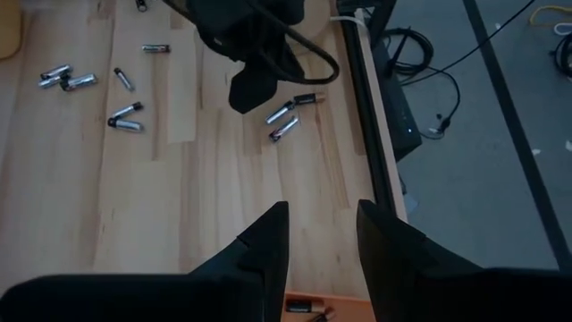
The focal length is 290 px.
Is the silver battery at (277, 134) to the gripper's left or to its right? left
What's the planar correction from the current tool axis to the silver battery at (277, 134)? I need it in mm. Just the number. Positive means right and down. -27, 59
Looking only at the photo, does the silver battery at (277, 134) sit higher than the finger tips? yes
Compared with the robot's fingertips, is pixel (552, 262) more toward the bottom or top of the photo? bottom
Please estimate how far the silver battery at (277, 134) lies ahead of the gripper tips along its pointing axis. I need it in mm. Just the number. 325
